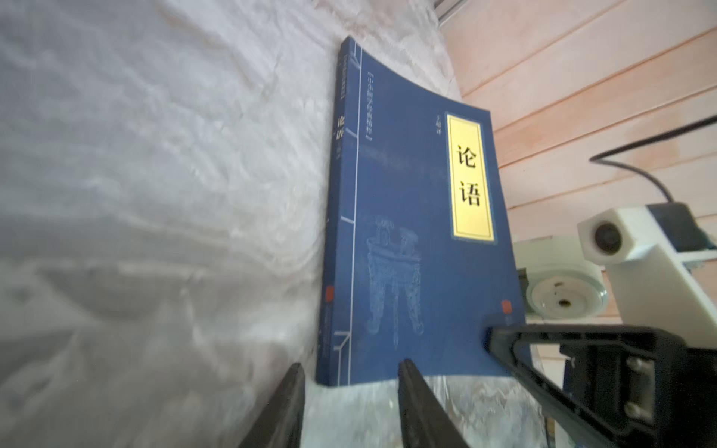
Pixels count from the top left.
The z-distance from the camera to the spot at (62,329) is 6.0 centimetres.
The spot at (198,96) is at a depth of 9.4 centimetres.
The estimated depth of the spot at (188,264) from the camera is 8.1 centimetres.
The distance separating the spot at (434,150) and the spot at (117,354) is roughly 18.4 centimetres.
